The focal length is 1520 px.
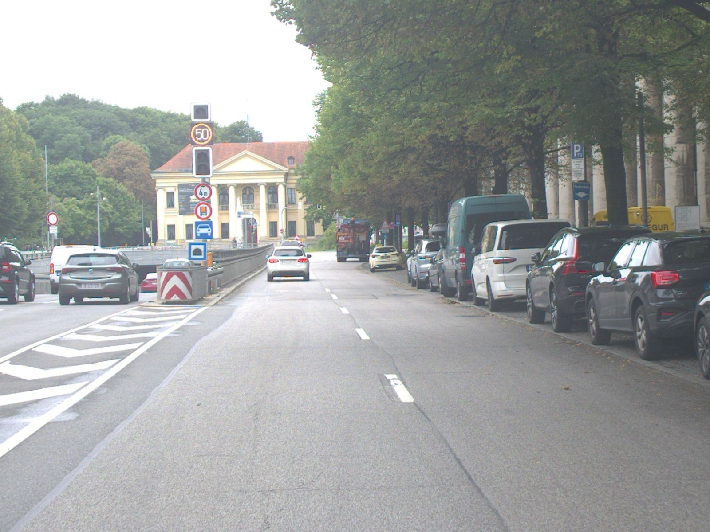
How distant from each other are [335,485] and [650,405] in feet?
17.3

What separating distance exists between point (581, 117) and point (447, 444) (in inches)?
955

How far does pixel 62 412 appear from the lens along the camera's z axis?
13.5 metres

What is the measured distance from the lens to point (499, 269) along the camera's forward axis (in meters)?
32.5

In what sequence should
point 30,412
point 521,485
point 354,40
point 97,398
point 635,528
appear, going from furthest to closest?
point 354,40, point 97,398, point 30,412, point 521,485, point 635,528

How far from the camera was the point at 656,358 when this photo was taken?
1827 cm

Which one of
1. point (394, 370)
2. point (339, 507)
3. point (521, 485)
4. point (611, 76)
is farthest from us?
point (611, 76)

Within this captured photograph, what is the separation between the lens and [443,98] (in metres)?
34.1

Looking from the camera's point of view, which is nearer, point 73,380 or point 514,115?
point 73,380

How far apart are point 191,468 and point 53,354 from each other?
36.0 ft

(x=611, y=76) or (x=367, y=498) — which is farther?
(x=611, y=76)

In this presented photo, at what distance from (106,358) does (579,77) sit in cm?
1502

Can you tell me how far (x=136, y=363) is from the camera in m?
19.1

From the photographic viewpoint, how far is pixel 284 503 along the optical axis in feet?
29.1

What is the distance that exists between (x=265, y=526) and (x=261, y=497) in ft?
3.16

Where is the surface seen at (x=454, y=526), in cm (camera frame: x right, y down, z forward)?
(53, 139, 822)

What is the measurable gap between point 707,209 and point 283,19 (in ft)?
117

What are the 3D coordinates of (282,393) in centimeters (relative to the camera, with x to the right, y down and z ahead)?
(-74, 129, 1551)

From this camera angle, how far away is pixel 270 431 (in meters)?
12.2

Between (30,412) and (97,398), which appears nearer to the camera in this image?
(30,412)

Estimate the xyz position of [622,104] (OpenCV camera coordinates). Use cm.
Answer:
(515, -310, 2943)

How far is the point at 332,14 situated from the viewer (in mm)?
20770

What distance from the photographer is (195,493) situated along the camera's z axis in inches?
363
